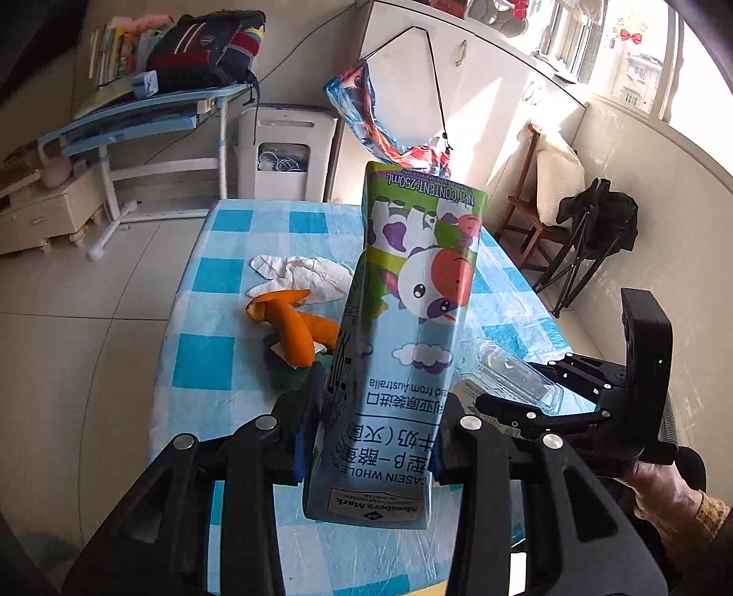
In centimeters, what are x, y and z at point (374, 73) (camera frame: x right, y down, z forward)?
(3.5, -77.6, 74.9)

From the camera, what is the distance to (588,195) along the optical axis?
2.556 ft

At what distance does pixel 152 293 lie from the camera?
0.739m

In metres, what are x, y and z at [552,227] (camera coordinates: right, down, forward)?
(0.854, -0.319, 1.050)

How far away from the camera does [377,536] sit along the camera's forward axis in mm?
147

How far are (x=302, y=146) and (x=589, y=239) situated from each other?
3.787ft

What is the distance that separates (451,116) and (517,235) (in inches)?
30.20

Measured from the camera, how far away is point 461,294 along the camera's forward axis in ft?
0.250

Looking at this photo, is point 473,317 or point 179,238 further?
point 179,238

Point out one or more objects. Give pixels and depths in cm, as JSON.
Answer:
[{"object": "milk carton", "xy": [402, 329], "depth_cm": 7.5}, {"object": "wooden chair", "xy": [524, 207], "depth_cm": 115.1}]

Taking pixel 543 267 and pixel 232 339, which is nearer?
pixel 232 339

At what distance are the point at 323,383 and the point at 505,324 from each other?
304mm

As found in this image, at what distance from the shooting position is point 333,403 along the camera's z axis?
88 mm

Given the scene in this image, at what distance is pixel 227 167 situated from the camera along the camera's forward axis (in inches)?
38.57

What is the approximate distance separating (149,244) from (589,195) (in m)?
1.745

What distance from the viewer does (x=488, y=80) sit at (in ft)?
2.631

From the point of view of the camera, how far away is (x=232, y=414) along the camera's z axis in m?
0.191

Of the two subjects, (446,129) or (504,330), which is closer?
(504,330)
